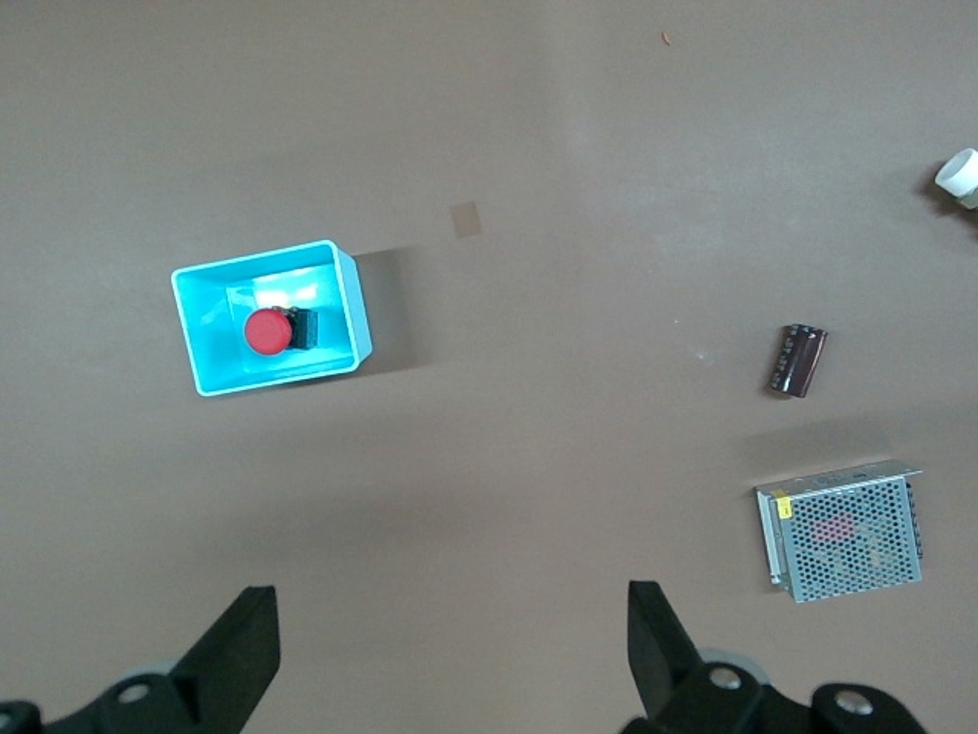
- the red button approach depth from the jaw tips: 12.8 in
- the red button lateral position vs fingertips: Left: 6.9 in
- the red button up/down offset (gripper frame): Up: 2.8 in
